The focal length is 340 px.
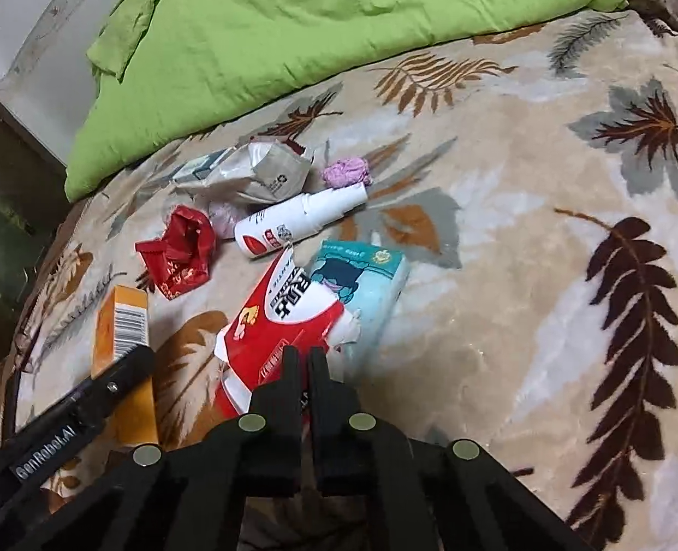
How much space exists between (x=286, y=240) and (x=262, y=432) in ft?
0.56

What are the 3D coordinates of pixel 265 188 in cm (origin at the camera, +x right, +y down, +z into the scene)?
(-5.1, -6.2, 22.6)

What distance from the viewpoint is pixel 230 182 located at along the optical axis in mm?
231

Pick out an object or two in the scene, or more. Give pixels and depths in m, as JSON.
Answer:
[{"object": "white spray bottle", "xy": [296, 221], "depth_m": 0.224}, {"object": "pale blue tissue packet", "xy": [369, 286], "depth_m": 0.168}, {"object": "crumpled red wrapper", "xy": [179, 253], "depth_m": 0.252}]

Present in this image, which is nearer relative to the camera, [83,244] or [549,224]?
[549,224]

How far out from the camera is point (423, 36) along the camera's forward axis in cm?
32.8

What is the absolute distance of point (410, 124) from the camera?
0.856 feet

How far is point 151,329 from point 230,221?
11.6cm

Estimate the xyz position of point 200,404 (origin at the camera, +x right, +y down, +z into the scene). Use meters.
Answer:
(-0.085, 0.082, 0.187)

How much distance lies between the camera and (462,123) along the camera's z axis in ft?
0.75

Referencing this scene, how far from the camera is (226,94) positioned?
0.42 metres

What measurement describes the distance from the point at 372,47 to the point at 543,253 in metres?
0.34

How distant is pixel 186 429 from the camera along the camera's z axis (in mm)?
178

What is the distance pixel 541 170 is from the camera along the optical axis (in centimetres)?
18.0

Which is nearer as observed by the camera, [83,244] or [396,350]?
[396,350]

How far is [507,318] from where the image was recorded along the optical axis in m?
0.15

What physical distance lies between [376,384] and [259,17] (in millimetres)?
530

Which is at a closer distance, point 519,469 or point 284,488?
point 284,488
